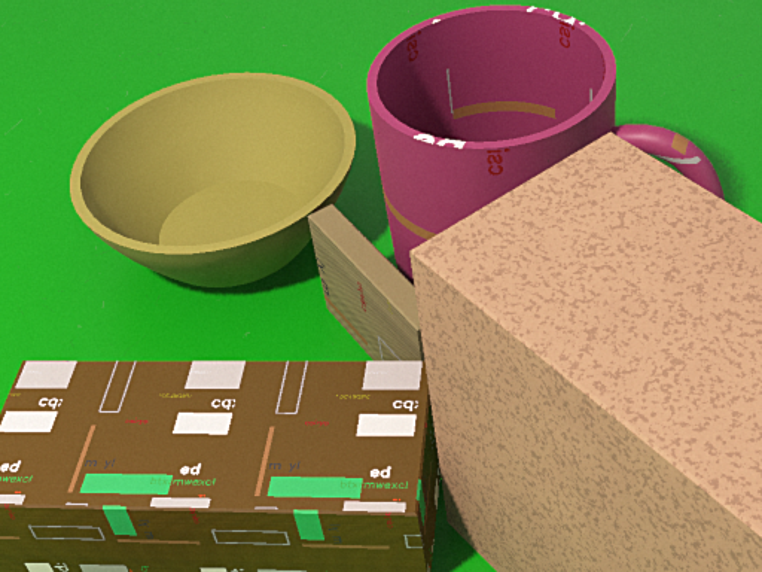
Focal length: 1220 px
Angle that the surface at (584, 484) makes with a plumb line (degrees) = 0
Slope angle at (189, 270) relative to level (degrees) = 61
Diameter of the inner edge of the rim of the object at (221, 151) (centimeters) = 11.4
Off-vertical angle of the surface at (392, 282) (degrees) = 90
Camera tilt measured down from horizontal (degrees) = 43
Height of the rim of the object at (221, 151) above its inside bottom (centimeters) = 4.1
